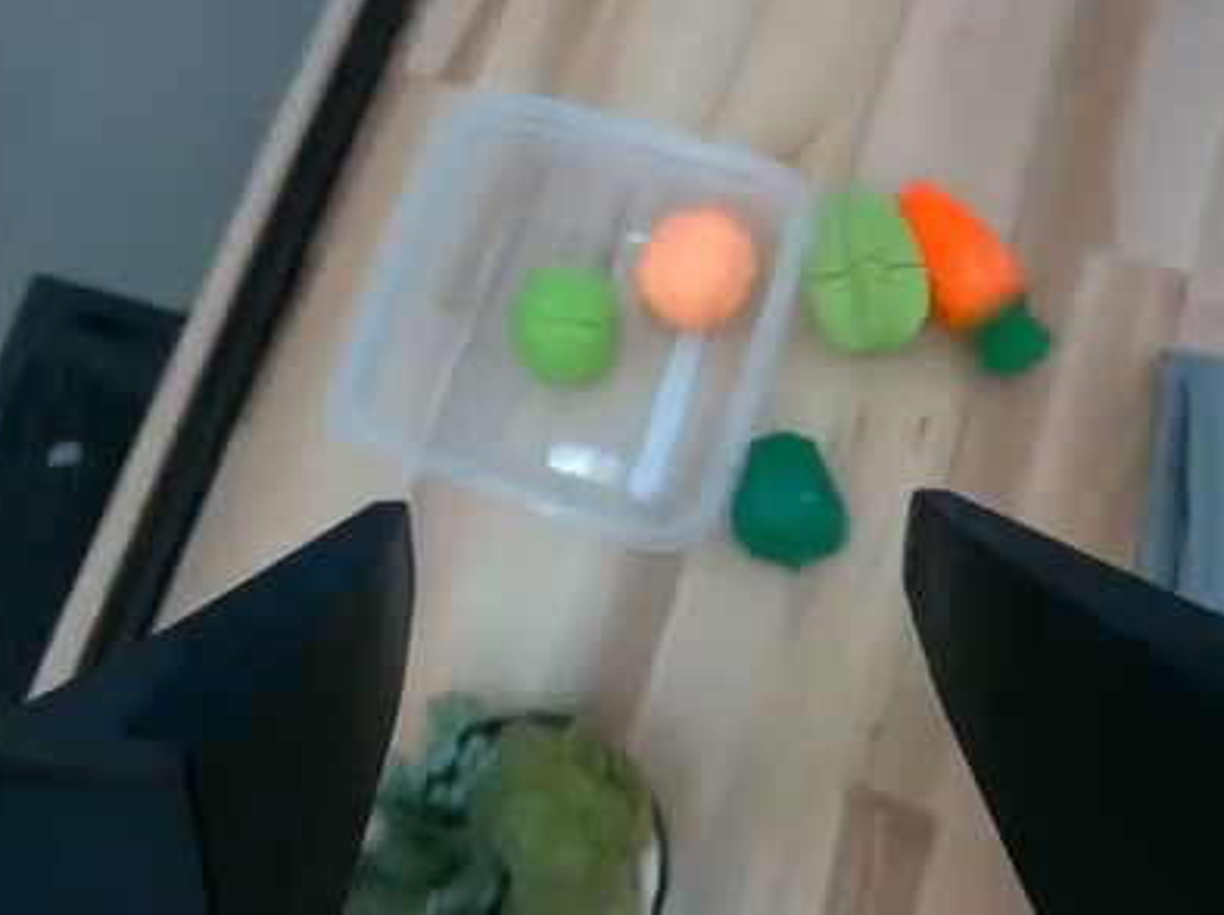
The round green toy fruit located at (x=867, y=262) is the destination. Which way should the green ball located at (x=562, y=312) be pushed: left or right? right
From this view, does the peach-coloured ball located at (x=699, y=259) appear wider than 10 centimetres? Answer yes or no. No.
Relative to the round green toy fruit located at (x=867, y=262), how far left/right, up/down and forward/back is the peach-coloured ball located at (x=699, y=259), using the camera's directions? Answer in cm. Use signs: + is right and down and forward. (-7.3, -0.1, 0.0)
